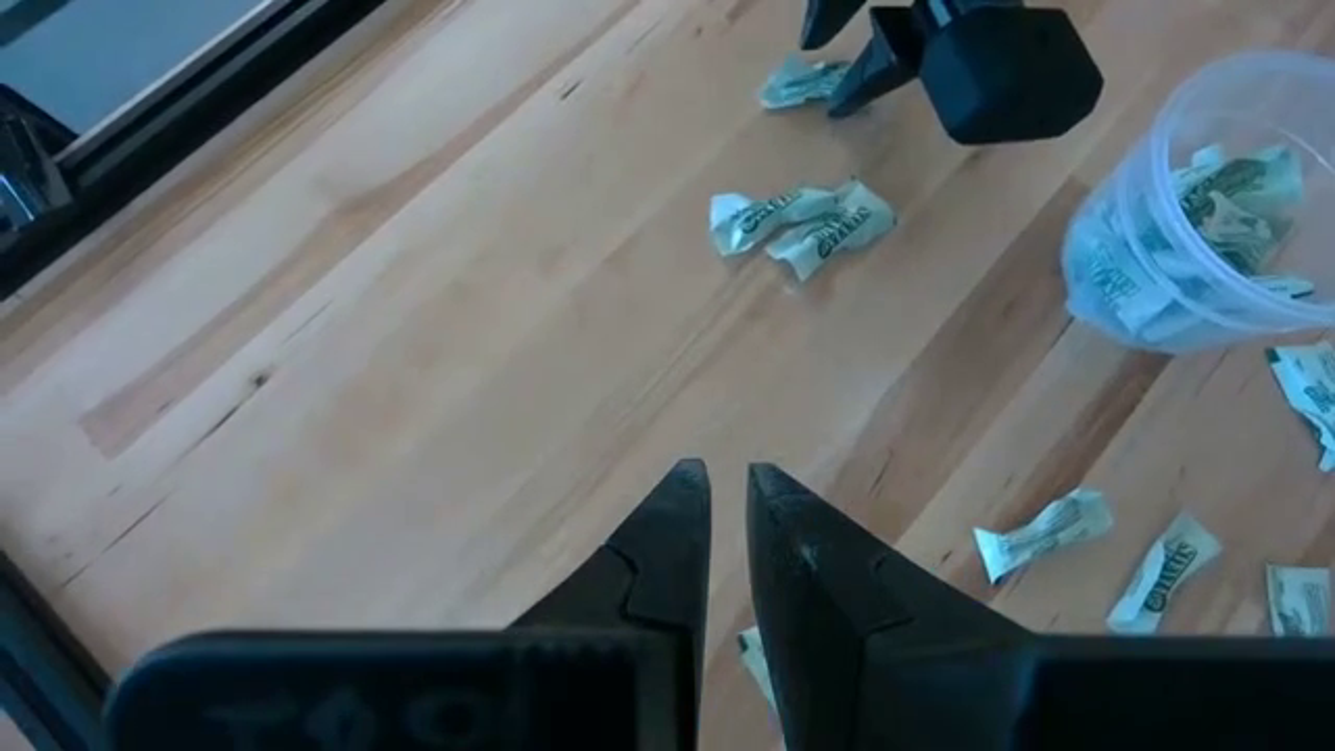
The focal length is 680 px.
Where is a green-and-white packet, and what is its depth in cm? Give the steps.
Pixel: (1073, 520)
Edges: (980, 557), (1109, 508)
Size in the image = √((1109 − 980)² + (557 − 508)²) = 138 px
Physical size ≈ 5.8 cm
Distance from the camera = focal length × physical size ÷ size in the image = 680 × 5.8 ÷ 138 = 28.6 cm
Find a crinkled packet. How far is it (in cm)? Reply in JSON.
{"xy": [845, 228], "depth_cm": 31.2}
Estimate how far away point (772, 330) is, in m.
0.307
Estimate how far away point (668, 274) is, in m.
0.313
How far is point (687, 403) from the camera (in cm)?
29.7
